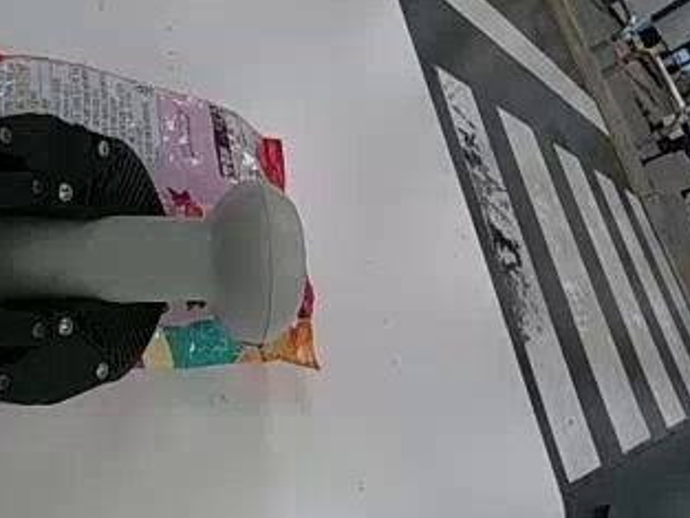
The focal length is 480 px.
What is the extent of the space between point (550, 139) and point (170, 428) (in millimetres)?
4252

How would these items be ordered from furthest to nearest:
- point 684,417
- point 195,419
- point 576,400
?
point 684,417, point 576,400, point 195,419

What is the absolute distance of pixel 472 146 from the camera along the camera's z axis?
108.88 inches

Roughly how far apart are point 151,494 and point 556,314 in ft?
9.12

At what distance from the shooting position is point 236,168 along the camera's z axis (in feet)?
0.95

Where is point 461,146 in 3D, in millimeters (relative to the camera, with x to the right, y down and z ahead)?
(633, -616, 2663)

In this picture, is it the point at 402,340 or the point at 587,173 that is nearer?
the point at 402,340

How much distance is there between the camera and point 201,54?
1.246ft

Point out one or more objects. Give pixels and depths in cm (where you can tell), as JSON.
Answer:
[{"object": "scanner", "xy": [263, 261]}, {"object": "bag", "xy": [91, 102], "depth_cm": 23.8}]

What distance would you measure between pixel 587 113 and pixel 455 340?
237.25 inches

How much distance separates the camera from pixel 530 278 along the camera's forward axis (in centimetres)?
263.1

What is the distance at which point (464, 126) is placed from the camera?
2.79 m

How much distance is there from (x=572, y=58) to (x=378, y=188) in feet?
22.52

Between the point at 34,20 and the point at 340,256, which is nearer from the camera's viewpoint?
the point at 34,20

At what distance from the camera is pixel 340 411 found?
33.8 centimetres

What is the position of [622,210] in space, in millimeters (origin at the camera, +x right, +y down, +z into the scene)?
(2722, -479, 4884)

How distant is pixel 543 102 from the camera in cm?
430.1

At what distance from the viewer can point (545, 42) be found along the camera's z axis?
17.834ft
